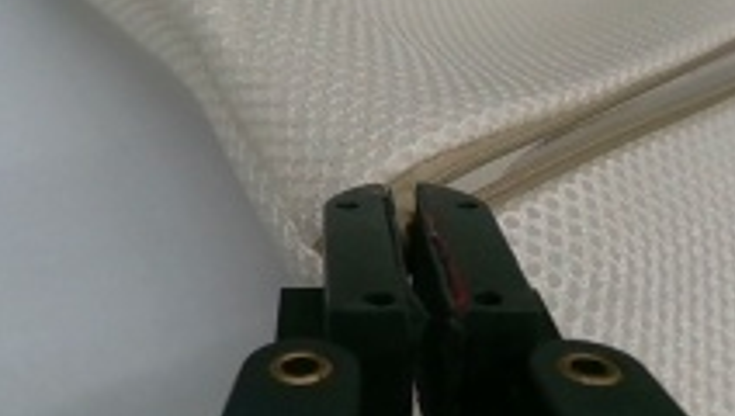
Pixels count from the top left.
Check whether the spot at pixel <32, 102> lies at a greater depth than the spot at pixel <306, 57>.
yep
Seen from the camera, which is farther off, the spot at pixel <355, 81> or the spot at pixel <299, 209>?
That's the spot at pixel <355, 81>.
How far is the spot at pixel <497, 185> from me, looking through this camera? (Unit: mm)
Roughly 172 millimetres.
